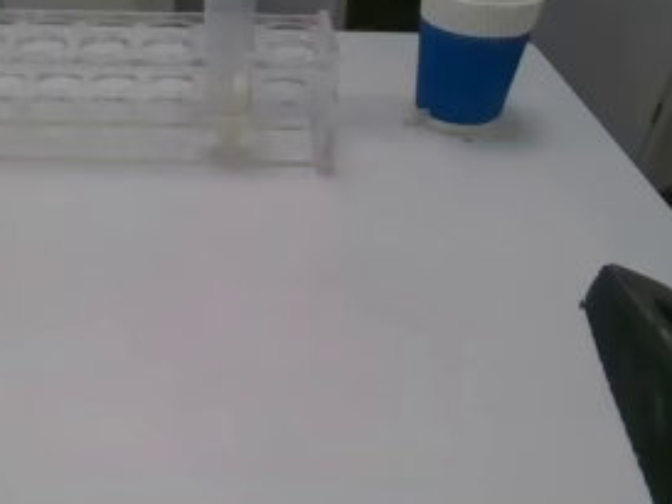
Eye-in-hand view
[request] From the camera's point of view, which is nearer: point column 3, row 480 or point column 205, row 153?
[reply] point column 3, row 480
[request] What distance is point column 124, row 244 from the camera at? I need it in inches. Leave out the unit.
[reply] 16.5
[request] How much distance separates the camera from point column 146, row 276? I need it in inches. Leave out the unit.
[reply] 15.7
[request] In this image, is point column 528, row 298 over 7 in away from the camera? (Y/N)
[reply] Y
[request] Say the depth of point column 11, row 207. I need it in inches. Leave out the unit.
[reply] 17.2
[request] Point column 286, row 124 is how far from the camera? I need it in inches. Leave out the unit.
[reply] 20.4
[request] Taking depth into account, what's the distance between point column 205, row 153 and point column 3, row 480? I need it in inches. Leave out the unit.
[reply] 10.5
